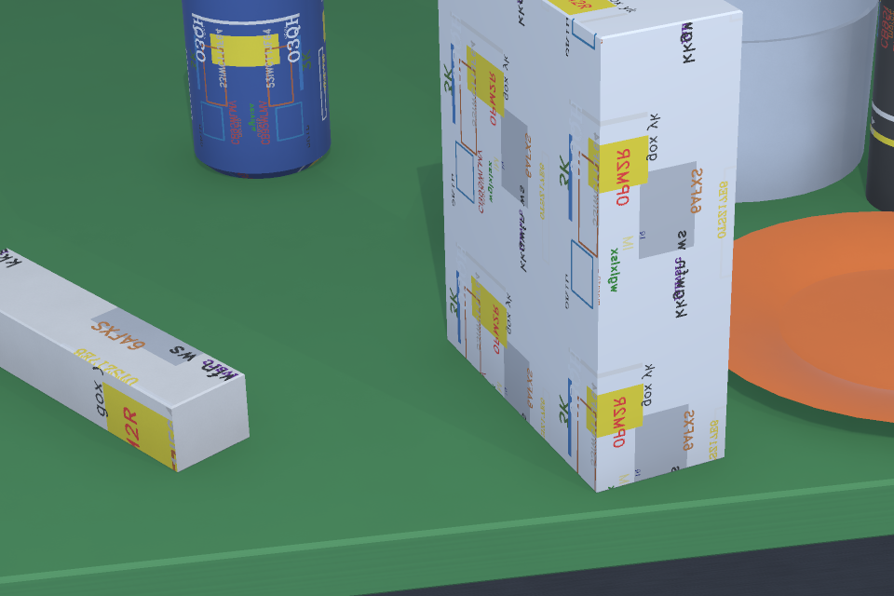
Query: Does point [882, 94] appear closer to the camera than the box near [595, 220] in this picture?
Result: No
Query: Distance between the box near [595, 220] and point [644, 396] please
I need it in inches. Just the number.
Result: 3.6
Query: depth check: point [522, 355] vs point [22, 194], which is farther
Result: point [22, 194]
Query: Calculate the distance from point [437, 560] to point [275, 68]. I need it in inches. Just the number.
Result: 15.0
